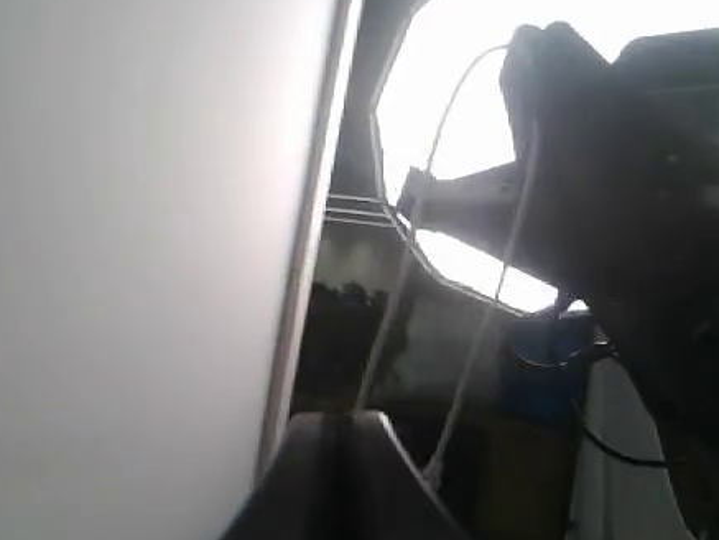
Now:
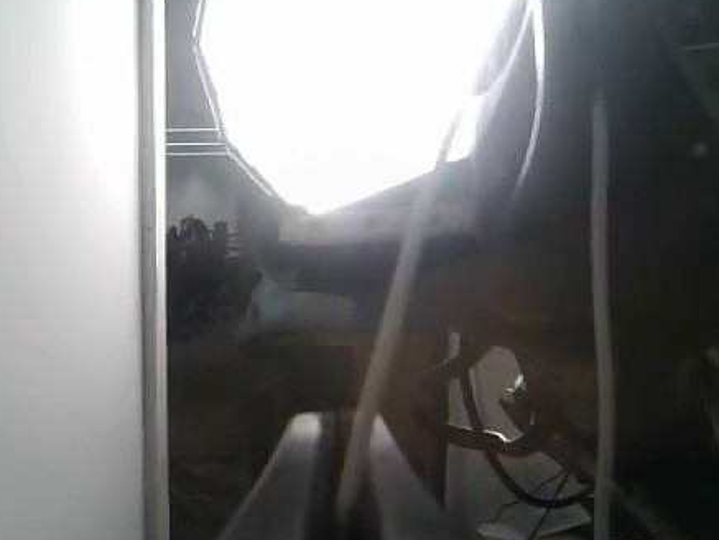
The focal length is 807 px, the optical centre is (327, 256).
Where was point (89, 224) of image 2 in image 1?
[244, 252]
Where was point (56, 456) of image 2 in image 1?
[178, 454]
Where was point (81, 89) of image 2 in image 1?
[259, 132]
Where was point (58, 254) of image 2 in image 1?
[212, 272]
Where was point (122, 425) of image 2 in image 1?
[242, 444]
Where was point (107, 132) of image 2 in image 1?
[275, 174]
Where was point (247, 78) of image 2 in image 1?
[414, 147]
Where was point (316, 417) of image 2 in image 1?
on the gripper
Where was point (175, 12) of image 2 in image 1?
[361, 82]
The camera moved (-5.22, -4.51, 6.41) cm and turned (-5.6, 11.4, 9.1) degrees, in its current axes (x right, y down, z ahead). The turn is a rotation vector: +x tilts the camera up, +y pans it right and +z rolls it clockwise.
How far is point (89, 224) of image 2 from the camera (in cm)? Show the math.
In image 1: (244, 252)
Lens distortion: small
With the camera's turn undone = (244, 252) rotated by (5.6, -11.4, -9.1) degrees = (70, 198)
Shift in y = 198 - 224 = -26 px
Pixels from centre = 198 - 256 = -58 px
Depth = (focal length · move down - pixels from centre · move ahead) / shift = (807 · (-4.51) - (-58) · 6.41) / (-26) = (-3639.57 - (-371.78)) / (-26) = -3267.79 / (-26) = 125.7 cm
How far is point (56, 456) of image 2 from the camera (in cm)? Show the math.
In image 1: (178, 454)
Lens distortion: small
With the camera's turn undone = (178, 454) rotated by (5.6, -11.4, -9.1) degrees = (38, 415)
Shift in y = 415 - 456 = -41 px
Pixels from centre = 415 - 256 = 159 px
Depth = (focal length · move down - pixels from centre · move ahead) / shift = (807 · (-4.51) - 159 · 6.41) / (-41) = (-3639.57 - 1019.19) / (-41) = -4658.76 / (-41) = 113.6 cm
